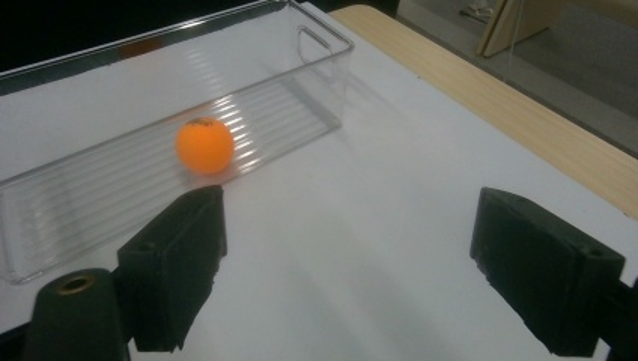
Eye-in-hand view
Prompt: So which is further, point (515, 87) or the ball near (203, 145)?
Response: I think point (515, 87).

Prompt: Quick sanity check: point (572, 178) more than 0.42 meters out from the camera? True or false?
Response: False

